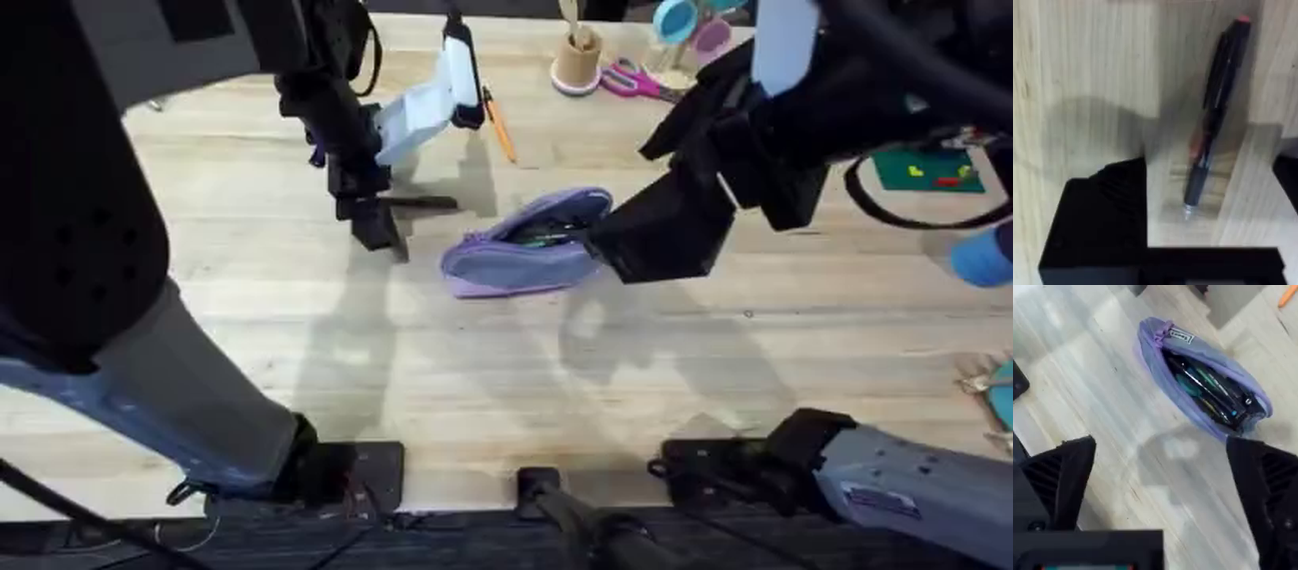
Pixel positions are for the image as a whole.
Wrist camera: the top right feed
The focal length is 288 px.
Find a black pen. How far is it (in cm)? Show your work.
Location: (1216, 118)
Endpoints: (1184, 202), (1240, 17)
Size in pixels = sqrt((1240 - 1184)**2 + (202 - 17)**2) = 193 px
True size ~ 13.0 cm
Depth = focal length * true size / size in pixels = 288 * 13.0 / 193 = 19.4 cm
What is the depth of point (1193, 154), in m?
0.204
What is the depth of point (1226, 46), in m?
0.164
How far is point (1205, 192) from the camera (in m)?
0.220
